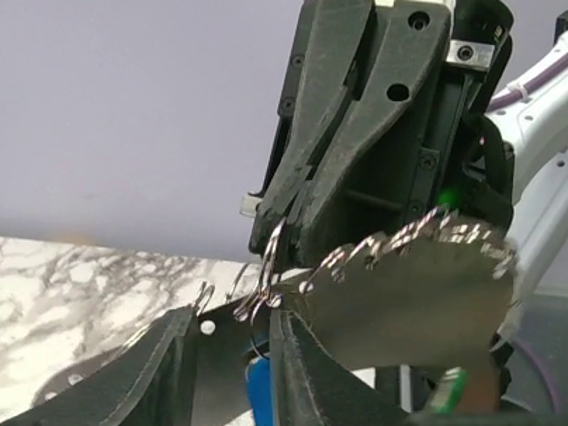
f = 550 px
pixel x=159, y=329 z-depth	5in
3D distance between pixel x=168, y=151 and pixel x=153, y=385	29in
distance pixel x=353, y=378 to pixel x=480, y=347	4in
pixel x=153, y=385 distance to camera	4in
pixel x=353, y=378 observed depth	4in
